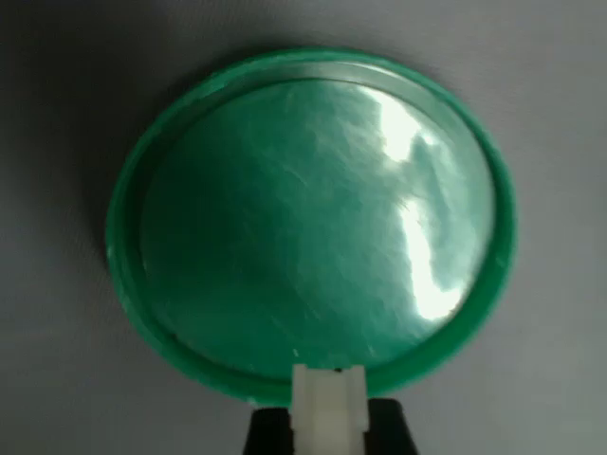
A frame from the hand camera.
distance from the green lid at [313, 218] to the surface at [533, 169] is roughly 2.0 inches
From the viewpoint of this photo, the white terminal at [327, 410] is 3.6 inches away.
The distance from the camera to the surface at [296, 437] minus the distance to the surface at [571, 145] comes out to -1.4 inches.
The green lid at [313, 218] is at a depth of 5.0 inches.
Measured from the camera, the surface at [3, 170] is 4.8 inches away.
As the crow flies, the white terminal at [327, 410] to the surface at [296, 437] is 0.3 inches.
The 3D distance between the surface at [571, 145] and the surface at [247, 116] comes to 2.8 inches.
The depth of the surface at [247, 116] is 4.6 inches.
